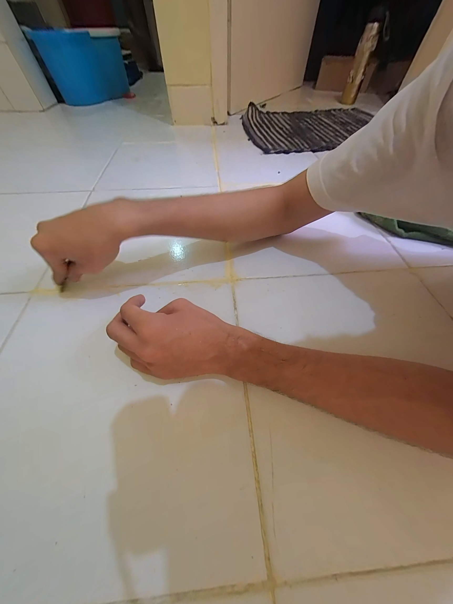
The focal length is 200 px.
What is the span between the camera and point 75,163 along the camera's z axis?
953 millimetres

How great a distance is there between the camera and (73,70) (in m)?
0.902

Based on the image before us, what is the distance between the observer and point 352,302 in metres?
0.298

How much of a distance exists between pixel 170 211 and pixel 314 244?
0.264 metres

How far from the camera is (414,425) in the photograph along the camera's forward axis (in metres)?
0.170

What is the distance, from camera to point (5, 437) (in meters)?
0.209

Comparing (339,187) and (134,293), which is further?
(134,293)

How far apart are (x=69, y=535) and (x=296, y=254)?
0.419m

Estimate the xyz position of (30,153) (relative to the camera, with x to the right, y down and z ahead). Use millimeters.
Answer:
(-848, -644, 867)

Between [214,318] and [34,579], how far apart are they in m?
0.242

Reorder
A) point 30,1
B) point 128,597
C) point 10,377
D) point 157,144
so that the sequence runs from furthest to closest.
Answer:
1. point 30,1
2. point 157,144
3. point 10,377
4. point 128,597

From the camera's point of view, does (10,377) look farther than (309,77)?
No

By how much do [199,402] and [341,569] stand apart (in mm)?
179

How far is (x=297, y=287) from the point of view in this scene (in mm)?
312

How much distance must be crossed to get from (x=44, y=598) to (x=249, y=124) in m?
1.076

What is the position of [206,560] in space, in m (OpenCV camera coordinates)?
(-0.015, 0.203, 0.157)

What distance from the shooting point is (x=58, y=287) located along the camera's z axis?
30.0cm

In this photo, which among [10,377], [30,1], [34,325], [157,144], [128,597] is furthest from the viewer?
[30,1]

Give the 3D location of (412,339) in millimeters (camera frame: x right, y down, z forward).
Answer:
(249, 51, 268)

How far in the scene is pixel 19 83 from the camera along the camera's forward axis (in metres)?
0.770

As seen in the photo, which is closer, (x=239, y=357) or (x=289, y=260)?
(x=239, y=357)

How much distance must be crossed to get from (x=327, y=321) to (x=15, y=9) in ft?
6.746

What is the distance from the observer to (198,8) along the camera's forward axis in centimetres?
59.1
